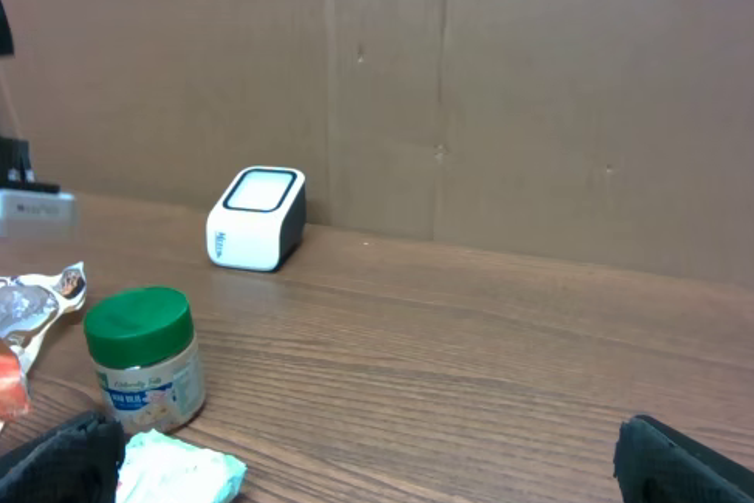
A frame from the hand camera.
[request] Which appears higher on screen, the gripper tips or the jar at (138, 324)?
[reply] the jar at (138, 324)
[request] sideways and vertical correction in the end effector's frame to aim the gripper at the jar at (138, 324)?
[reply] 155 millimeters left; 102 millimeters down
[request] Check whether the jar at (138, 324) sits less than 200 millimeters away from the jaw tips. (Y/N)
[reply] N
